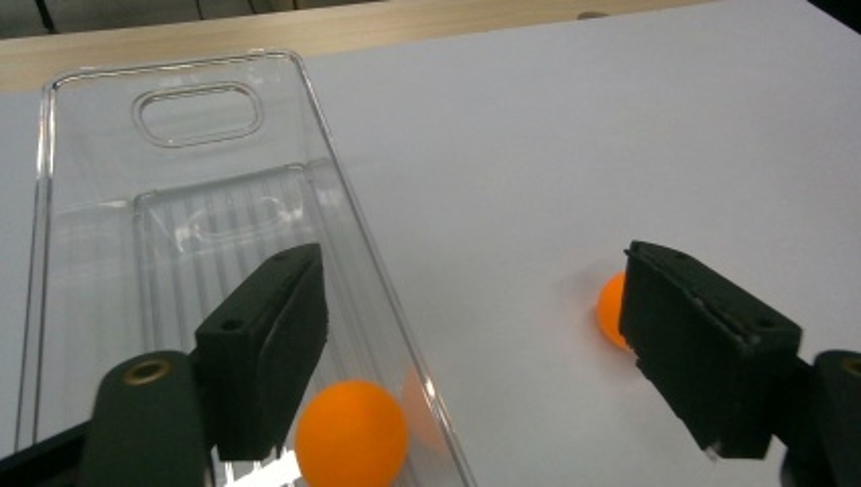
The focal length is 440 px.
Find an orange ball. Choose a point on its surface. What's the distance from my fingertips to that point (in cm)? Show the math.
Where the fingertips would meet: pixel (468, 273), depth: about 11.4 cm
Orange ball: pixel (350, 429), depth: about 15.0 cm
Forward = object depth - fingertip depth = 15.0 - 11.4 = 3.6 cm
Right of the fingertips: about -3.7 cm
Down from the fingertips: about 5.6 cm
Straight-line distance = sqrt(forward^2 + right^2 + down^2) = sqrt(3.6^2 + (-3.7)^2 + 5.6^2) = 7.6 cm
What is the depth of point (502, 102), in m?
0.320
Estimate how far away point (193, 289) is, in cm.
21.0
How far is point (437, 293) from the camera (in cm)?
22.6
